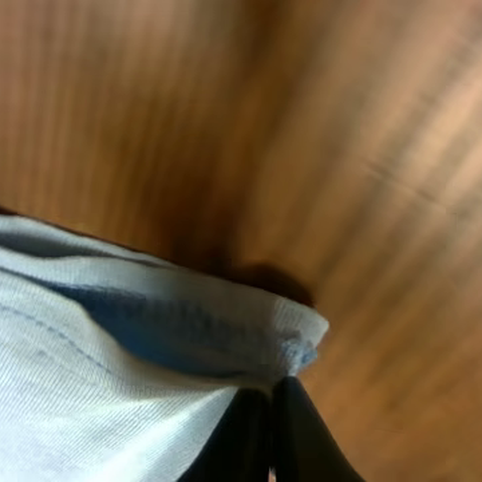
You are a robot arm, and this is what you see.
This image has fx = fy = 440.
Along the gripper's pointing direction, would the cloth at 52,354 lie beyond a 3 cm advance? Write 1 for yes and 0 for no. 0
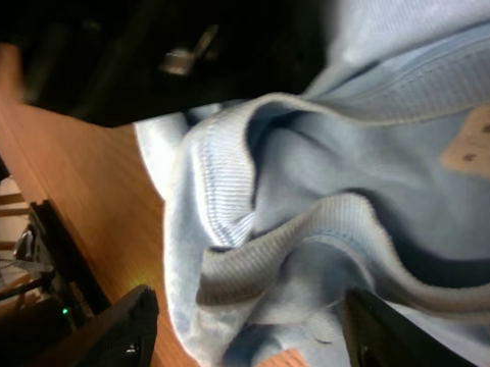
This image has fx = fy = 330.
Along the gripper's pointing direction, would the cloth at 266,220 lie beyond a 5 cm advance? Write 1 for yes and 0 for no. 0
